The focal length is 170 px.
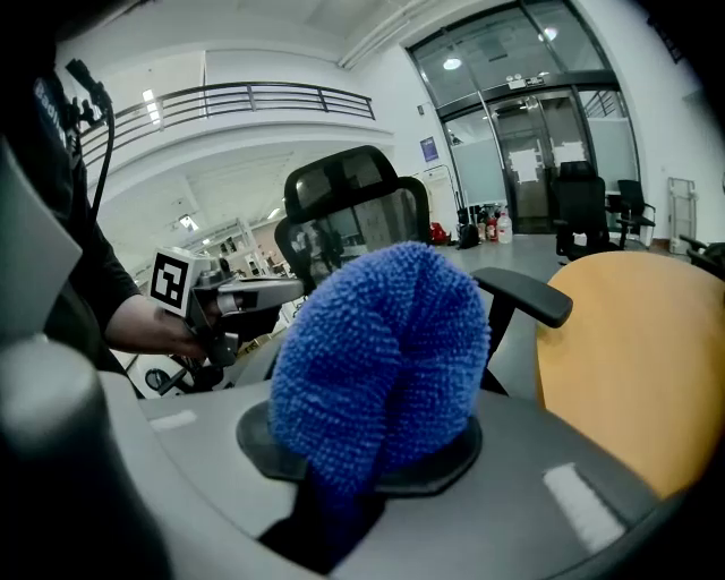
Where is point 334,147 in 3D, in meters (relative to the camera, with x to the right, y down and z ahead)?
(-0.500, -2.410, 2.525)

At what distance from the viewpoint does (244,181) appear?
271.3 cm

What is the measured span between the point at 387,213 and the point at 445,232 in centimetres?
321.2

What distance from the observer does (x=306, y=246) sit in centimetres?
55.4

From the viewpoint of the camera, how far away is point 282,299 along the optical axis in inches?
7.73

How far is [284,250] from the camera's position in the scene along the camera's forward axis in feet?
1.792

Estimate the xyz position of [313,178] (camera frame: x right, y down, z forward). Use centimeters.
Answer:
(-15.0, -31.9, 45.6)

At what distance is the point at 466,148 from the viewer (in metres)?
2.422

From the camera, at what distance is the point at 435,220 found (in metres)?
3.228

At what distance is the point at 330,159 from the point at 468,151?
355.8 centimetres

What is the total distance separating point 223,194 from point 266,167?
109.5cm

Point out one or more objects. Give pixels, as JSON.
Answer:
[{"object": "shaggy blue cloth", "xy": [385, 327]}]

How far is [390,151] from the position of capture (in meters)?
3.181

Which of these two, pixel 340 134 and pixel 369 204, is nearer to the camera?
pixel 369 204

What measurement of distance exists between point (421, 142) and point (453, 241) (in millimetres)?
2056

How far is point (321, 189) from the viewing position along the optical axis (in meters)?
0.475

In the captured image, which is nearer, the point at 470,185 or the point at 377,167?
the point at 377,167

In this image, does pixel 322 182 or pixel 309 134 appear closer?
pixel 322 182
